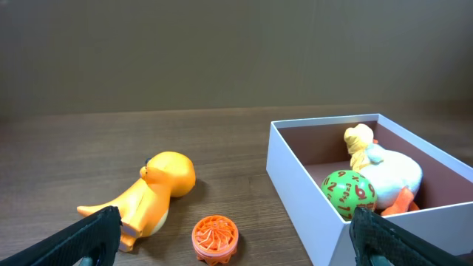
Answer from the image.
> Answer right or left: where is the white duck at (388, 168) relative to the box at (307, 154) in the photo?
Right
> The camera is staying still. Which way should the green ball at (347, 188) move so it's centred from side to side in the photo?
Left
